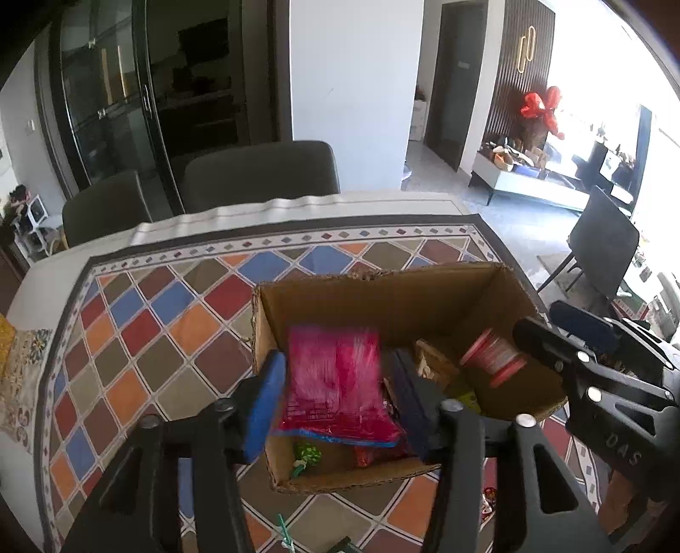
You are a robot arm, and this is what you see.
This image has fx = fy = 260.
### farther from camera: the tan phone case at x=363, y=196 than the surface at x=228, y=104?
no tan phone case in view

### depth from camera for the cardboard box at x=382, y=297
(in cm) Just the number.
22.2

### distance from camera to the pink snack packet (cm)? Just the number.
10.3

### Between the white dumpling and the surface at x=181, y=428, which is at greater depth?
white dumpling not visible

